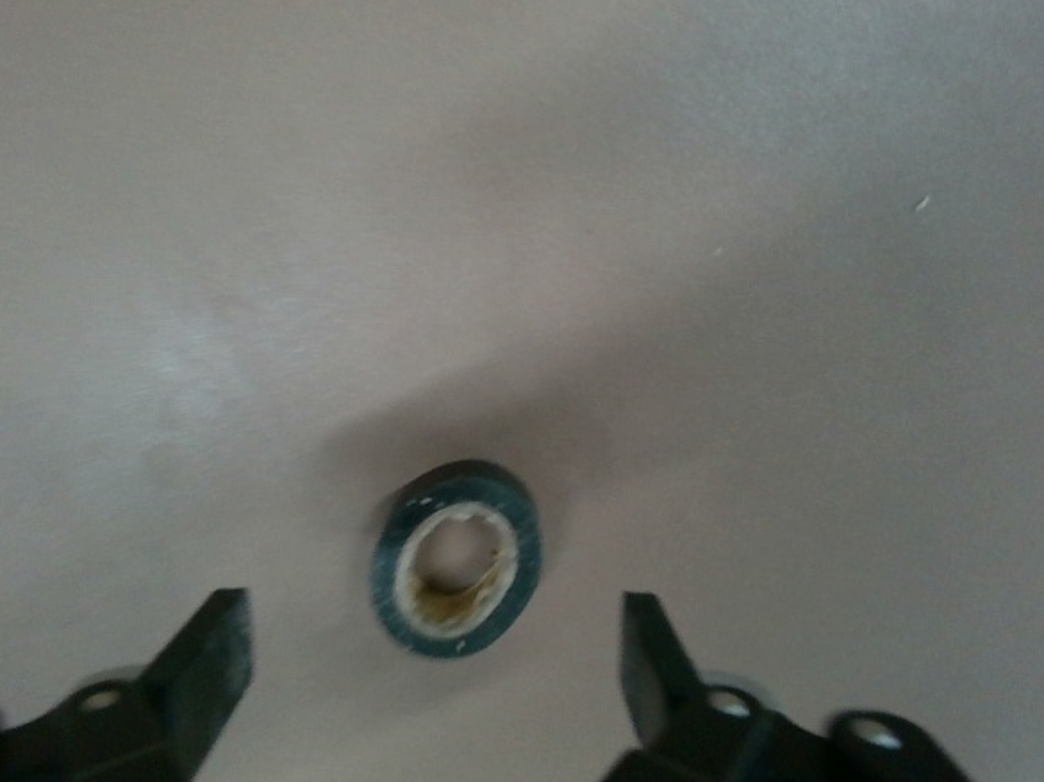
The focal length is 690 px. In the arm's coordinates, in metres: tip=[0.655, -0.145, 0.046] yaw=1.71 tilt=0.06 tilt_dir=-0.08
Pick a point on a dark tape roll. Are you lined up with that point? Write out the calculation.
Dark tape roll: at (430, 622)
Where the gripper would land: (447, 558)
Offset right in the picture ≈ -0.005 m
Offset up in the picture ≈ -0.013 m
Picture right, in the arm's axes = (cos(yaw), sin(yaw)) = (cos(1.71), sin(1.71)) = (-0.139, 0.990)
Picture up, in the arm's axes = (-sin(yaw), cos(yaw)) = (-0.990, -0.139)
Move = offset right × picture right + offset up × picture up = -0.005 × (-0.139, 0.990) + (-0.013) × (-0.990, -0.139) = (0.014, -0.003) m
New position = tip + move = (0.655, -0.145) + (0.014, -0.003) = (0.669, -0.148) m
Length of the move = √(0.014² + (-0.003)²) = 0.014 m
Lined up (within 0.02 m)? 0.014 < 0.02, so yes
